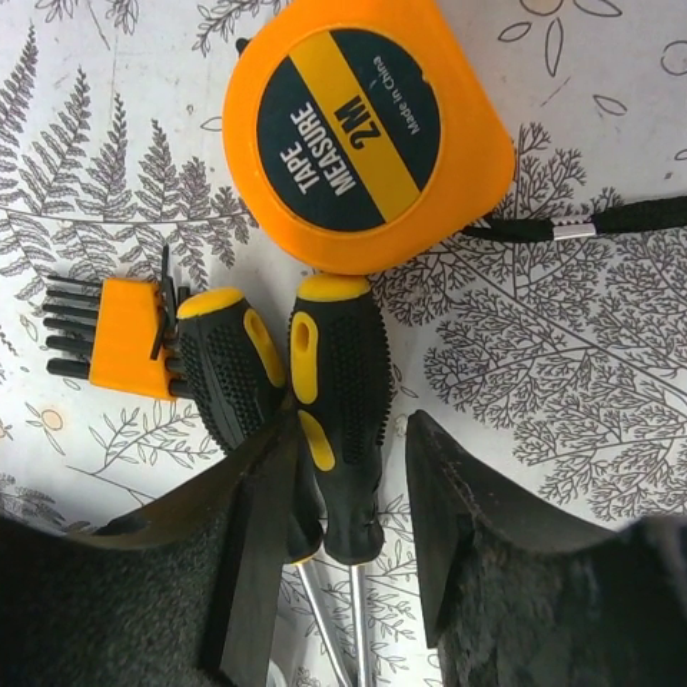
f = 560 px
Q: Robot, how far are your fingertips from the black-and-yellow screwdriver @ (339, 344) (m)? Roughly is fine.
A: around 0.03 metres
